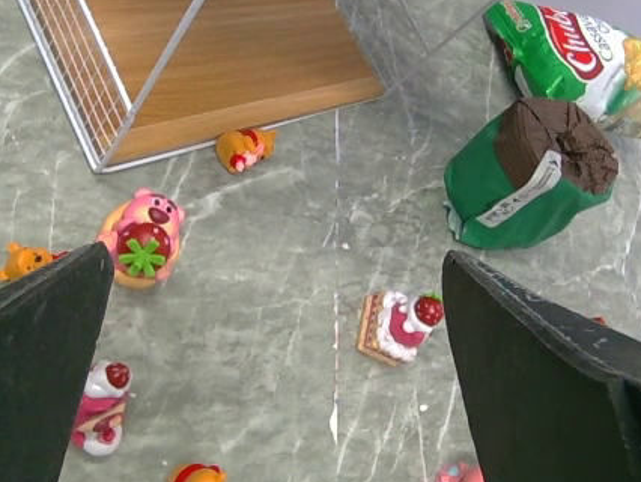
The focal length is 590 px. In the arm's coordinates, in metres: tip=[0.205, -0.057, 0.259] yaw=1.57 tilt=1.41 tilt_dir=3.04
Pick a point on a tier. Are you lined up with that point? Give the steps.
Tier: pixel (267, 54)
Where the gripper would land, going straight down: (55, 397)
Error right in the image ≈ 0.115 m
Error up in the image ≈ 0.295 m
Image right, in the arm's axes = (cos(yaw), sin(yaw)) = (cos(1.57), sin(1.57)) = (0.001, 1.000)
Image up, in the arm's axes = (-sin(yaw), cos(yaw)) = (-1.000, 0.001)
Move = error right × image right + error up × image up = 0.115 × (0.001, 1.000) + 0.295 × (-1.000, 0.001) = (-0.295, 0.115) m
Target = tip + move = (0.205, -0.057) + (-0.295, 0.115) = (-0.090, 0.058) m
Distance to move = √((-0.295)² + 0.115²) = 0.317 m
Lined up (within 0.02 m)? 0.317 ≥ 0.02, so no
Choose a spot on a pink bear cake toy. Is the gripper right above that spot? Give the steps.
Pink bear cake toy: pixel (97, 434)
Where the gripper would land, going straight down: (55, 397)
Error right in the image ≈ 0.021 m
Error up in the image ≈ -0.020 m
Image right, in the arm's axes = (cos(yaw), sin(yaw)) = (cos(1.57), sin(1.57)) = (0.001, 1.000)
Image up, in the arm's axes = (-sin(yaw), cos(yaw)) = (-1.000, 0.001)
Move = error right × image right + error up × image up = 0.021 × (0.001, 1.000) + (-0.020) × (-1.000, 0.001) = (0.020, 0.021) m
Target = tip + move = (0.205, -0.057) + (0.020, 0.021) = (0.225, -0.036) m
Distance to move = √(0.020² + 0.021²) = 0.029 m
Lined up (within 0.02 m)? 0.029 ≥ 0.02, so no
